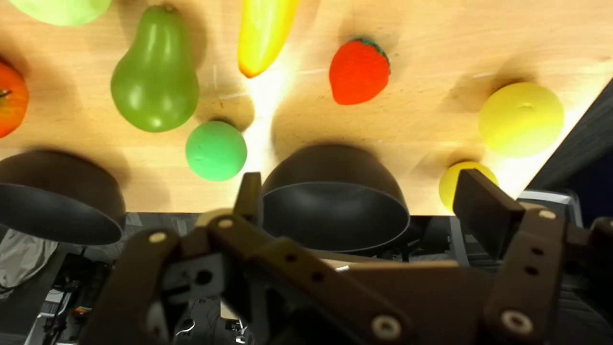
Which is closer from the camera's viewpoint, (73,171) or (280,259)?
(280,259)

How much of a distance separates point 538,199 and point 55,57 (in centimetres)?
132.8

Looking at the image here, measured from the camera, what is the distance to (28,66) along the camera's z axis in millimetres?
312

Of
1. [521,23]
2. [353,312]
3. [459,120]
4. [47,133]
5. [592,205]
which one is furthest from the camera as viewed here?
[592,205]

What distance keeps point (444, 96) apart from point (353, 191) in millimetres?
166

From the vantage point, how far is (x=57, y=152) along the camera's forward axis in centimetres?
41.5

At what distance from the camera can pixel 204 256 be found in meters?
0.100

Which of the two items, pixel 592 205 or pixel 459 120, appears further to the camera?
pixel 592 205

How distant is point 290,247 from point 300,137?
0.271 meters

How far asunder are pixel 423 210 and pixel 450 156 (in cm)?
10.6

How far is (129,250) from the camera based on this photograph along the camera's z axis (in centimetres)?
9.7

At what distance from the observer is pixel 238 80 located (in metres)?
0.304

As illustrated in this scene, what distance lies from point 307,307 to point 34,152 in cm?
46.4

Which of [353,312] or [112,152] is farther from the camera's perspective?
[112,152]

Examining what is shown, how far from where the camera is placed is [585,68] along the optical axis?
0.264m

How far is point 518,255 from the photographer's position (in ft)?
0.284

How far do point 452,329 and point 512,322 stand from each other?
0.037ft

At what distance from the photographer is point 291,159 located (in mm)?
365

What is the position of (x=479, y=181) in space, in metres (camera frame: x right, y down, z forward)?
(0.068, 0.003, 0.140)

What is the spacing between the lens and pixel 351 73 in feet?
0.846

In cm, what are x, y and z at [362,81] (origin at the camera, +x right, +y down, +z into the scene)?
(4.1, -6.8, 25.9)

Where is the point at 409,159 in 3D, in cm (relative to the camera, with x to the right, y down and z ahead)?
(10.7, -1.5, 36.9)

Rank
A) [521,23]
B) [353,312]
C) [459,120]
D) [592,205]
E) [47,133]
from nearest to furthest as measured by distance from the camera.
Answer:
[353,312], [521,23], [459,120], [47,133], [592,205]
